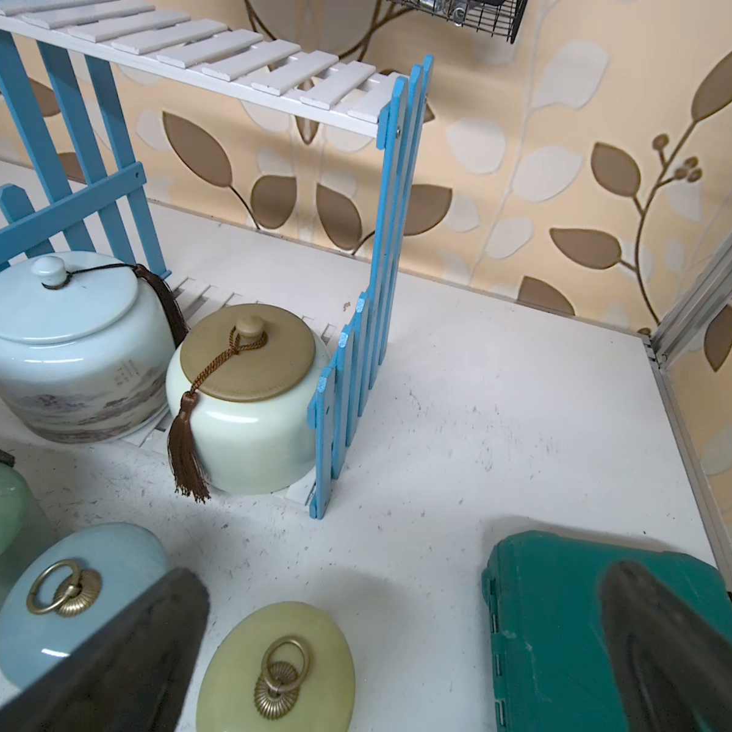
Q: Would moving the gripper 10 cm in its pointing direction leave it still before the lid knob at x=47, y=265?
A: Yes.
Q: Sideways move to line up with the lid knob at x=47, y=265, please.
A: Left: 25.1 cm.
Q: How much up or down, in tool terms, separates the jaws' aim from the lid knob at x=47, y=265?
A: Up: 1.2 cm.
